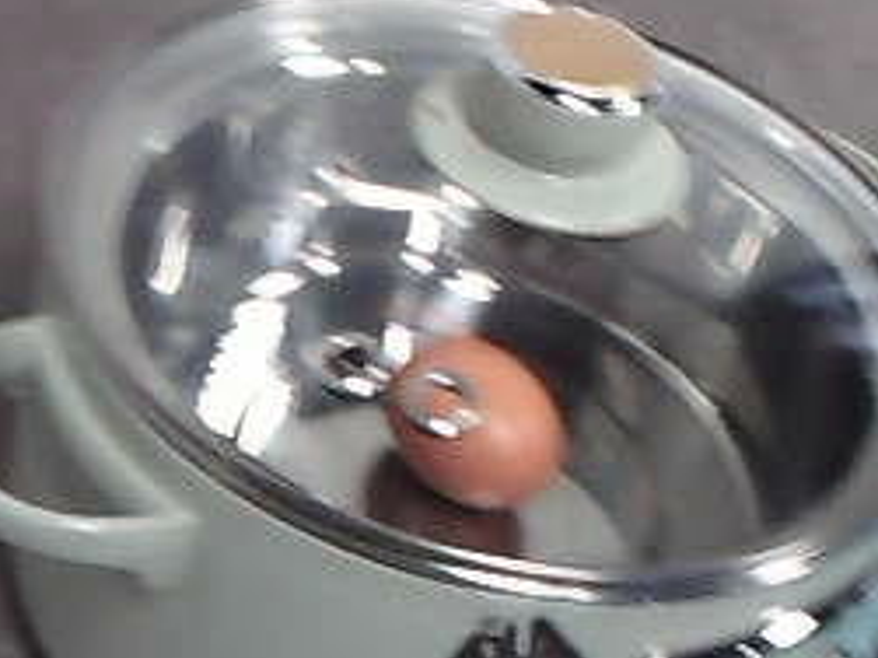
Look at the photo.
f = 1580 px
<question>Compare the true physical dimensions of the brown egg at 477,428 and the lid at 330,183. Which is smaller?
[a] the brown egg
[b] the lid</question>
<answer>[a] the brown egg</answer>
<question>In the wrist camera's frame, what's the left/right, up/down and forward/back translation from the lid at 330,183 to the brown egg at 477,428?
[a] left 4.4 cm, then down 7.1 cm, then back 2.7 cm
[b] right 4.4 cm, then down 7.1 cm, then back 2.7 cm
[c] left 4.4 cm, then up 7.1 cm, then back 2.7 cm
[d] right 4.4 cm, then up 7.1 cm, then back 2.7 cm</question>
<answer>[b] right 4.4 cm, then down 7.1 cm, then back 2.7 cm</answer>
